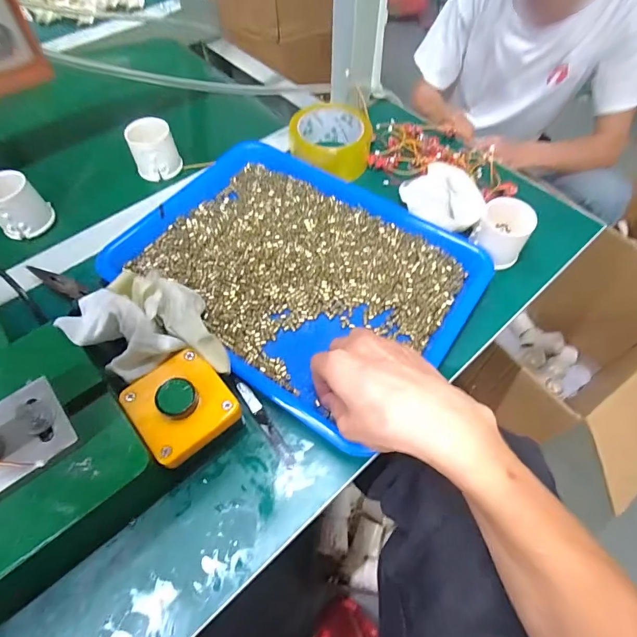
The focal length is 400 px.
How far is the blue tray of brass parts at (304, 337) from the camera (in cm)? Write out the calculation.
Endpoints: (189, 183), (441, 363)
Actual size ≈ 32.0 cm
Size in pixels = √((441 - 189)² + (363 - 183)²) = 310 px
Distance from the camera = focal length · actual size / size in pixels = 400 · 32.0 / 310 = 41.3 cm
